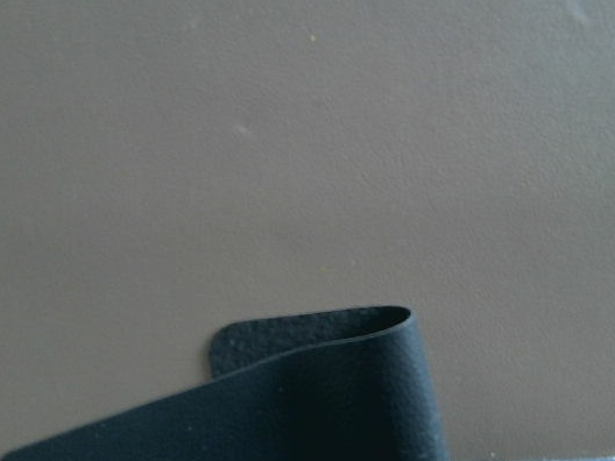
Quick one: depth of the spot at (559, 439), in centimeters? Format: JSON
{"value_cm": 16.1}

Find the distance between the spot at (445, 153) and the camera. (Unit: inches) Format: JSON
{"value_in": 5.8}

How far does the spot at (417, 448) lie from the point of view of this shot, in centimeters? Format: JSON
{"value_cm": 15.1}

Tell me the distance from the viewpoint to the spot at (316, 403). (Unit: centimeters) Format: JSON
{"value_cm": 15.2}

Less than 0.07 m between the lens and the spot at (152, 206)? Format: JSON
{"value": false}

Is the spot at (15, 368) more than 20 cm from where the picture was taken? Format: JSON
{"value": false}

